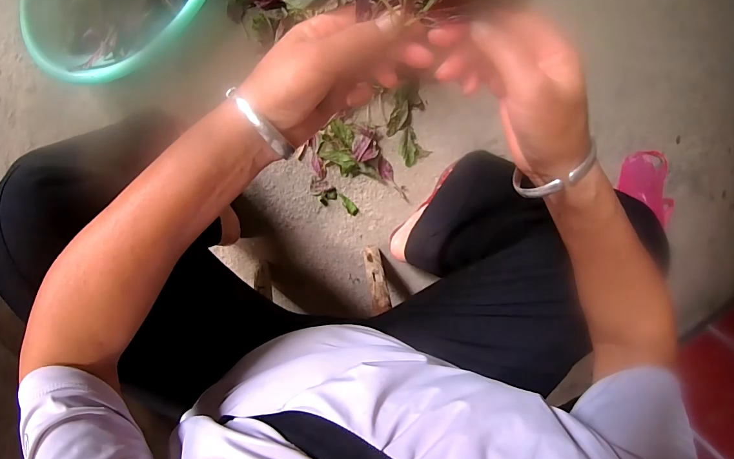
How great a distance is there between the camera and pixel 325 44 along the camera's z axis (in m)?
0.215

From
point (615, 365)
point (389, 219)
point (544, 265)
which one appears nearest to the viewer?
point (615, 365)

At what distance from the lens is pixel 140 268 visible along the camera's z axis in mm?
209

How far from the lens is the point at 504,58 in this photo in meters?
0.196

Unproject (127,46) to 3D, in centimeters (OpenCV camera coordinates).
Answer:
(-38.0, -27.3, 48.3)

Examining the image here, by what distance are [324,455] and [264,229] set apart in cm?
52.1

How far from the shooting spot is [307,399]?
0.233 meters

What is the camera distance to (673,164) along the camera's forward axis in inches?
31.18

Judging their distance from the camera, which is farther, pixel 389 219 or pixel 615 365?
pixel 389 219

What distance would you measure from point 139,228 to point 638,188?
0.850m

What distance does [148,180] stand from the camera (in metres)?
0.206

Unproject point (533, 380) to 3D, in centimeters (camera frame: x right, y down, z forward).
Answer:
(17.6, 16.6, 38.1)

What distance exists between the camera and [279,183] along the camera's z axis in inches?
25.21

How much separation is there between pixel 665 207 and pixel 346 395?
96.6 cm

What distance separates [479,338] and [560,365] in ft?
0.319

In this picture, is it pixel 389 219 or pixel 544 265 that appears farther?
pixel 389 219

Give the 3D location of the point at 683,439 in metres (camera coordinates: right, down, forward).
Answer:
(0.201, 0.142, 0.170)

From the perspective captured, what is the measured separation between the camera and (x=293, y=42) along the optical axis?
22.2 centimetres

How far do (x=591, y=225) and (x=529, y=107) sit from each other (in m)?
0.095

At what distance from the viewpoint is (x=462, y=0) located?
0.197 m

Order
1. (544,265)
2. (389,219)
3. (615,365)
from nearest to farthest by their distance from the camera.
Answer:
(615,365), (544,265), (389,219)

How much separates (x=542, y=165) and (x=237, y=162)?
18.3 centimetres
